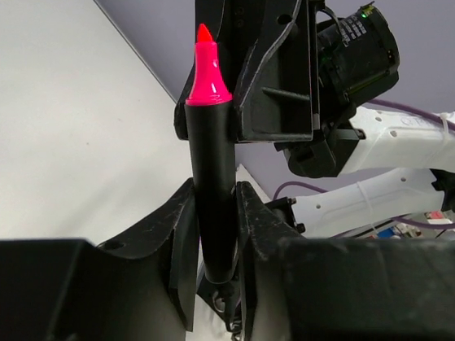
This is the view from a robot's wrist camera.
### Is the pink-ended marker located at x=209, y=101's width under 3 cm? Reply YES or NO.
YES

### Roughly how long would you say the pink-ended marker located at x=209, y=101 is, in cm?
Probably 10.9 cm.

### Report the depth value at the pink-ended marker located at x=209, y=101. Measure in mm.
Close to 114 mm.

